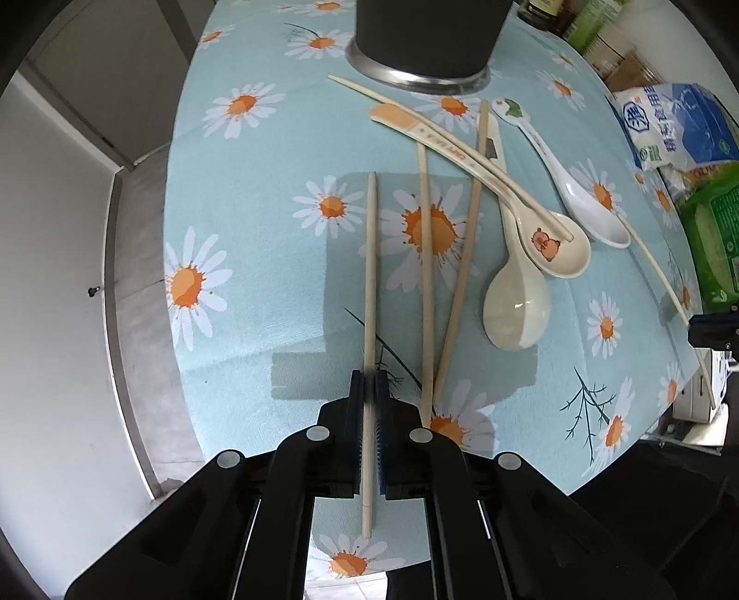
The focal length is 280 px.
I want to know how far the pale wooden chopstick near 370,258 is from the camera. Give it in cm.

13.7

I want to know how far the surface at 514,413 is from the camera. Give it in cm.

13.2

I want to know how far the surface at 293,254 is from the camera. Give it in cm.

13.7

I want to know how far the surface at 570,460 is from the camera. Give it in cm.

12.8

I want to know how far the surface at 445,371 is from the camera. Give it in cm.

13.3

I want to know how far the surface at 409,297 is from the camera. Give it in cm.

13.7

